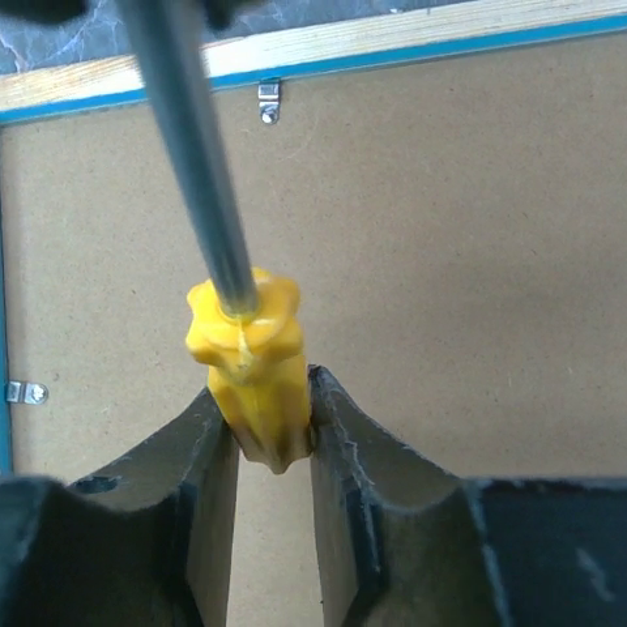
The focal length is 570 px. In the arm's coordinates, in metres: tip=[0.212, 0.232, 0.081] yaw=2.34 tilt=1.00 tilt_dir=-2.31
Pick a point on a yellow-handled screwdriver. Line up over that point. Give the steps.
Yellow-handled screwdriver: at (246, 340)
Where the gripper would land: (290, 378)
Offset right in the image ≈ 0.004 m
Offset up in the image ≈ 0.006 m
Image right, in the arm's axes = (cos(yaw), sin(yaw)) = (cos(2.34), sin(2.34)) = (-0.696, 0.718)
Image up, in the arm's axes = (-sin(yaw), cos(yaw)) = (-0.718, -0.696)
Move = offset right × image right + offset up × image up = 0.004 × (-0.696, 0.718) + 0.006 × (-0.718, -0.696) = (-0.007, -0.001) m
Goal = tip + move = (0.212, 0.232) + (-0.007, -0.001) = (0.205, 0.231) m
Distance to move = √((-0.007)² + (-0.001)²) = 0.007 m
Already lined up (within 0.02 m)? 0.007 < 0.02, so yes
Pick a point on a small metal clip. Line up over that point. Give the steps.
Small metal clip: at (22, 392)
Where the gripper would land: (290, 378)
Offset right in the image ≈ -0.107 m
Offset up in the image ≈ -0.007 m
Image right, in the arm's axes = (cos(yaw), sin(yaw)) = (cos(2.34), sin(2.34)) = (-0.696, 0.718)
Image up, in the arm's axes = (-sin(yaw), cos(yaw)) = (-0.718, -0.696)
Move = offset right × image right + offset up × image up = -0.107 × (-0.696, 0.718) + (-0.007) × (-0.718, -0.696) = (0.079, -0.072) m
Goal = tip + move = (0.212, 0.232) + (0.079, -0.072) = (0.291, 0.160) m
Distance to move = √(0.079² + (-0.072)²) = 0.107 m
Already lined up (within 0.02 m)? 0.107 ≥ 0.02, so no
